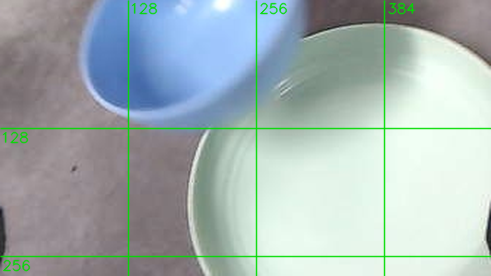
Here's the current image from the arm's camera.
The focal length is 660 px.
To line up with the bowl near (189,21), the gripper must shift left.
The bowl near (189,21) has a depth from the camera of 42.4 cm.
